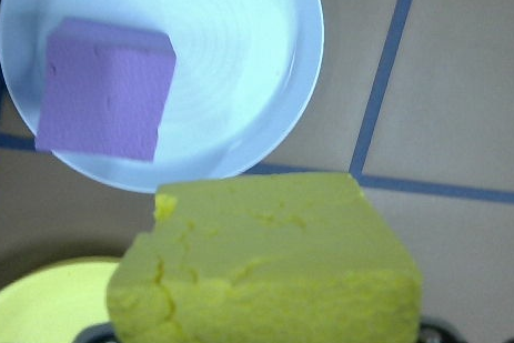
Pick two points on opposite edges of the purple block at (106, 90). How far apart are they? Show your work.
Physical size ≈ 7.8 cm
Opposite edges: (99, 154), (114, 24)
Size in pixels = √((114 - 99)² + (154 - 24)²) = 131 px
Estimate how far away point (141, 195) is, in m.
0.358
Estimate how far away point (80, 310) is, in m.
0.370
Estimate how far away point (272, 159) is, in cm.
36.8
